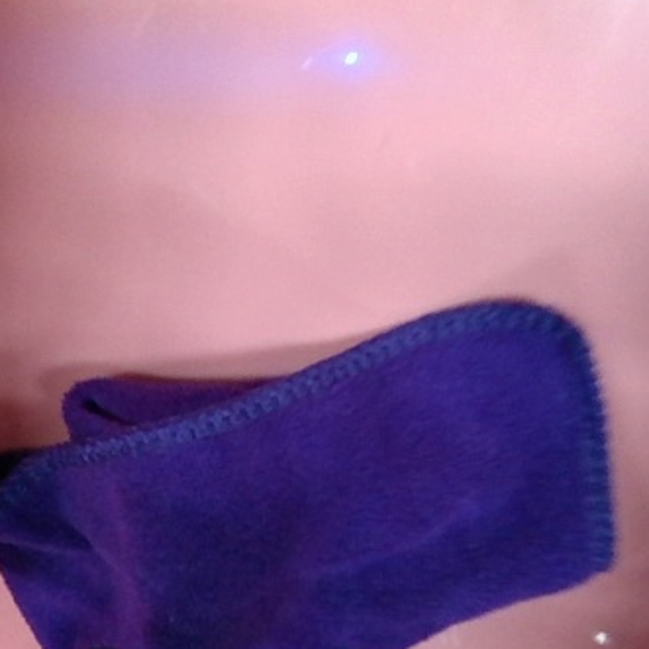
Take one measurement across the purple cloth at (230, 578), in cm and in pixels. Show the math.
Real size ≈ 15.7 cm
Edge pixels: (25, 619), (610, 504)
Size in the image = sqrt((610 - 25)^2 + (619 - 504)^2) = 596 px
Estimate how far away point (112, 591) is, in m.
0.195
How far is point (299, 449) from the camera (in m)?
0.169
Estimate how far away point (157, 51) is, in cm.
15.0
